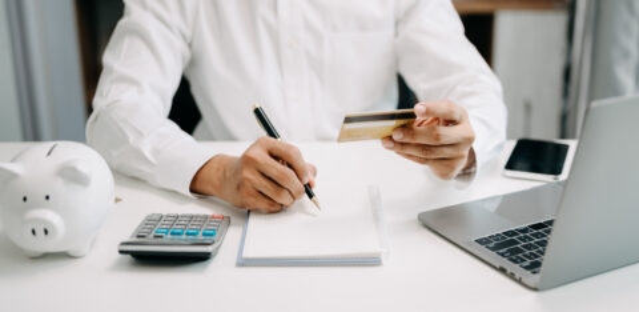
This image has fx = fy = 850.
the gold credit card overall length (inches) = 3.1
deeper of the black smartphone and the notepad = black smartphone
farther one between the black pen and the laptop keyboard = black pen
